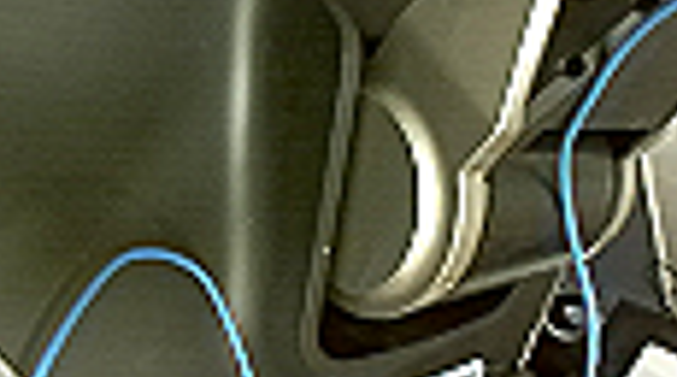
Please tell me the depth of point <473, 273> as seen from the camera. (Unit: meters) approx. 0.248 meters
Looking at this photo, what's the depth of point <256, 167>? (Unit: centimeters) approx. 25.6 centimeters
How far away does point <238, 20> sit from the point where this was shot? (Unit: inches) approx. 9.6 inches
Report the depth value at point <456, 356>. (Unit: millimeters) approx. 419 millimeters
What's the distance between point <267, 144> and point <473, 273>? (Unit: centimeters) approx. 11.3 centimeters
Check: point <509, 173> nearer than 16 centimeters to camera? no
